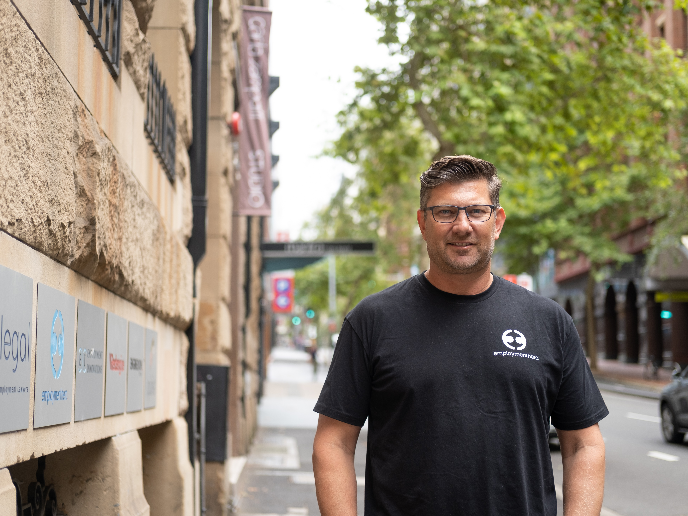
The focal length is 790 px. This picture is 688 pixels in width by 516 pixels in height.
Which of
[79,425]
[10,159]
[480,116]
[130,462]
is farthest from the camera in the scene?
[480,116]

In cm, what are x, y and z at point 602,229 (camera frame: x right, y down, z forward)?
(1130, -125, 3439)

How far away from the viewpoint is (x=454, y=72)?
47.2 ft

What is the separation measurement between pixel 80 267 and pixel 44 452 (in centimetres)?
63

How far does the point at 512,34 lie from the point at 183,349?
1031 cm

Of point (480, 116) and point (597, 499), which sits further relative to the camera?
point (480, 116)

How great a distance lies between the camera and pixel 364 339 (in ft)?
8.73

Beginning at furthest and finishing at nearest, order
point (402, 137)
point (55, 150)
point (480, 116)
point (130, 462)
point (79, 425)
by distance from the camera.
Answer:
point (402, 137) > point (480, 116) > point (130, 462) > point (79, 425) > point (55, 150)

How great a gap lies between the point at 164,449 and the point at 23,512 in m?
1.91

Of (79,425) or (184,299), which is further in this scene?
(184,299)

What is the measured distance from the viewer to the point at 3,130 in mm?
1788

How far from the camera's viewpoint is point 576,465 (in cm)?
263

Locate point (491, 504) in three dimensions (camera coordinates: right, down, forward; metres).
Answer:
(0.46, 0.77, 2.47)

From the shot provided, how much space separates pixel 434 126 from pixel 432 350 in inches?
524

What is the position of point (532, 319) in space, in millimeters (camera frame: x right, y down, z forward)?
(645, 211, 2692)

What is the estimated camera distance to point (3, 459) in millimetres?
1921

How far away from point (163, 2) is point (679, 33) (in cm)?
3246

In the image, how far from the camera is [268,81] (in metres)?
12.0

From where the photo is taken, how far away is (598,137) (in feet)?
51.7

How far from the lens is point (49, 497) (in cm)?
303

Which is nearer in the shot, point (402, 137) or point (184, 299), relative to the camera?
point (184, 299)

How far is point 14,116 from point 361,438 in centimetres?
1482

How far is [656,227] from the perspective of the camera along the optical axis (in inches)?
1093
